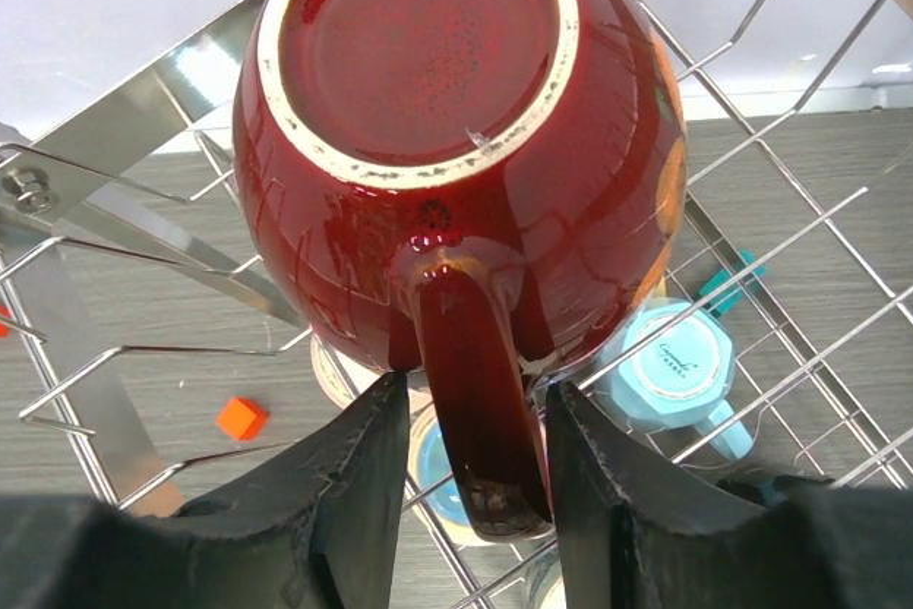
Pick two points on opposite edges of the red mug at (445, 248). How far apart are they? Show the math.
Real span ~ 8.3 cm
Edge pixels: (258, 248), (667, 248)
Span in the image = 667 - 258 = 409 px
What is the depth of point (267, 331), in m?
0.54
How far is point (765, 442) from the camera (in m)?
0.47
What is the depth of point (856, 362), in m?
0.49
